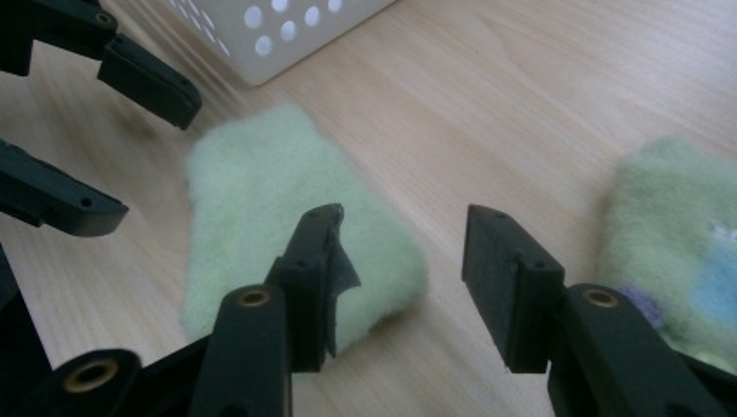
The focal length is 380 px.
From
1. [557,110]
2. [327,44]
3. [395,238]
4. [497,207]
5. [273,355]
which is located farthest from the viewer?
[327,44]

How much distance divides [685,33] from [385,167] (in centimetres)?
17.5

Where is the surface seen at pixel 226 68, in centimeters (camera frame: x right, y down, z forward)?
(-7.9, -7.9, 21.2)

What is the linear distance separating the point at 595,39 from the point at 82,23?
23.9 centimetres

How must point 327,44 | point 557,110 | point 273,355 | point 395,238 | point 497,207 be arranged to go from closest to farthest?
point 273,355 → point 395,238 → point 497,207 → point 557,110 → point 327,44

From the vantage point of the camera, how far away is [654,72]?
186 mm

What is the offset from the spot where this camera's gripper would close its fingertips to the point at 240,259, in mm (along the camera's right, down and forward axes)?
(-50, 10, 11)

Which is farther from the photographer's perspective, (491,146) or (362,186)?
(491,146)

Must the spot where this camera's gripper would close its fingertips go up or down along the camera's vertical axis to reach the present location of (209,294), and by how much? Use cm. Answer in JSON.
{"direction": "down", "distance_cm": 2.0}

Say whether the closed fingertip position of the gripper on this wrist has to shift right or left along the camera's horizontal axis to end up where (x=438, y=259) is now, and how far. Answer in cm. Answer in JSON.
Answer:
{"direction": "right", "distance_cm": 1.9}

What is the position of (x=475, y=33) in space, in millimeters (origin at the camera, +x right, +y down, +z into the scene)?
(60, -97, 208)

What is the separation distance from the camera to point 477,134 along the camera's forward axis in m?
0.177

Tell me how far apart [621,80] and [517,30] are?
0.196 feet

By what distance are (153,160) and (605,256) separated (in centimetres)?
19.9

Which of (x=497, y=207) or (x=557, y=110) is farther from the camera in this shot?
(x=557, y=110)

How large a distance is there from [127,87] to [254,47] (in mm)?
59

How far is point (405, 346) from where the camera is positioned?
0.135 m

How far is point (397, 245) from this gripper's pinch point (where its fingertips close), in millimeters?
22

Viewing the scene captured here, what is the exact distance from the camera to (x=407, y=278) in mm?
128

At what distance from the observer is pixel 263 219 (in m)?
0.136

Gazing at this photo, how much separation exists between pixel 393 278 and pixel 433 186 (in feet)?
0.180

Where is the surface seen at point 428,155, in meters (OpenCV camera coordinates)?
(0.028, -0.024, 0.173)

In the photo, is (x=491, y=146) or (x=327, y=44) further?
(x=327, y=44)

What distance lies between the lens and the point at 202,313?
4.40 inches

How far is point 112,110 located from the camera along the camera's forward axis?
0.666ft

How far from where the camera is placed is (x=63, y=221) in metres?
0.124

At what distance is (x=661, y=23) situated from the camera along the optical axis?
0.659 ft
